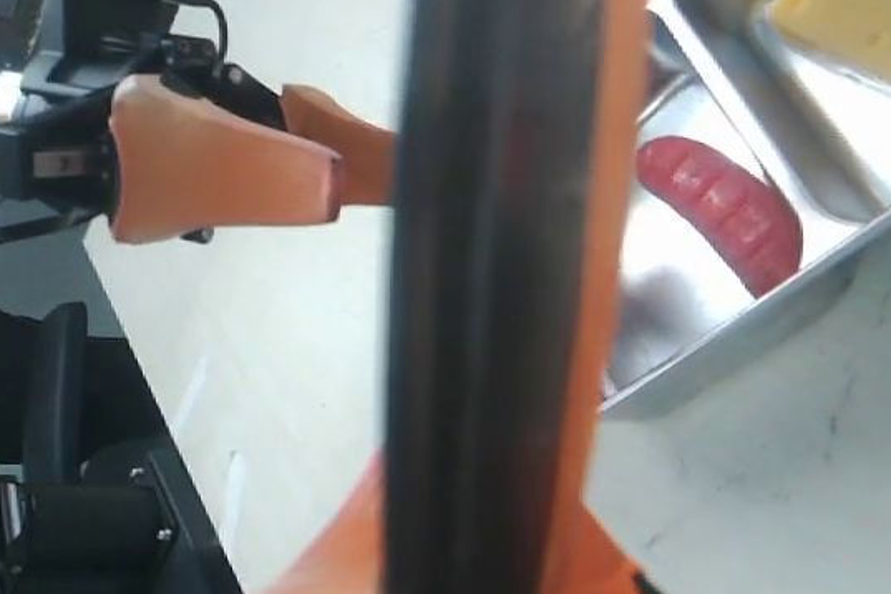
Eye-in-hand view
Operator: Would the sausage sit on the left once the photo is rotated through 180 degrees?
Robot: Yes
Operator: Is a small leftward camera yaw a good way to centre the sausage?
Robot: No
